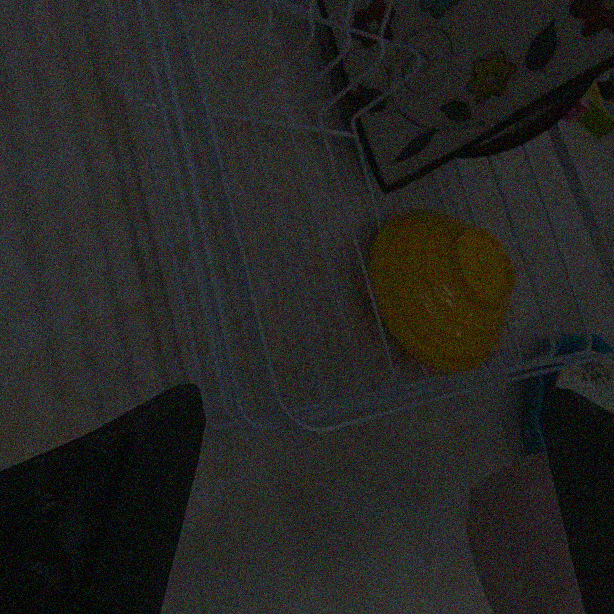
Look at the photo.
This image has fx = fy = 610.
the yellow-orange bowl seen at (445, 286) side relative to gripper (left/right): right
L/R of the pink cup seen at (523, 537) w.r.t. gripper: right
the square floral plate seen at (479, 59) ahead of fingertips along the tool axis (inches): 12.5
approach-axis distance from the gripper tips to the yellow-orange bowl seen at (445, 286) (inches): 7.8
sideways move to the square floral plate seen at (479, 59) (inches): 2.9 right
